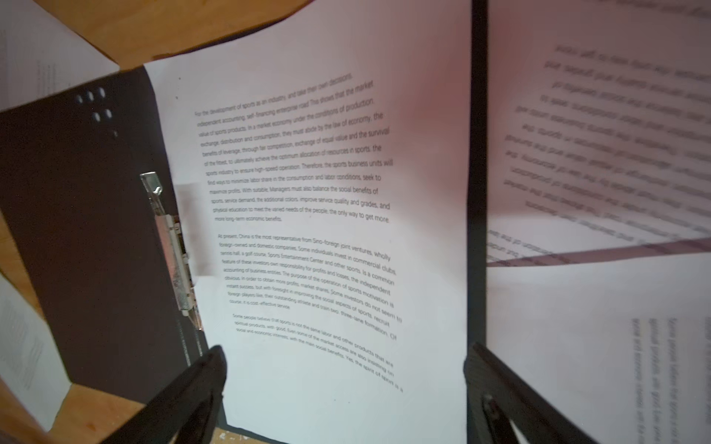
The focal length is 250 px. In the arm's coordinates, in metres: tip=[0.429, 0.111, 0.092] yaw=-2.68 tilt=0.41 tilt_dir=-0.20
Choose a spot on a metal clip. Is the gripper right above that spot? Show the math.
Metal clip: pixel (166, 222)
Going straight down, the gripper lands at: (379, 275)
Offset right in the picture ≈ -0.158 m
Offset up in the picture ≈ 0.024 m
Picture right, in the arm's axes = (cos(yaw), sin(yaw)) = (cos(-2.68), sin(-2.68)) = (-0.895, -0.445)
Picture up, in the arm's axes = (-sin(yaw), cos(yaw)) = (0.445, -0.895)
Move = offset right * picture right + offset up * picture up = -0.158 * (-0.895, -0.445) + 0.024 * (0.445, -0.895) = (0.152, 0.049) m
Goal = tip + move = (0.429, 0.111) + (0.152, 0.049) = (0.581, 0.160) m
Length of the move = sqrt(0.152^2 + 0.049^2) = 0.160 m
Lined up (within 0.02 m)? 0.160 >= 0.02, so no
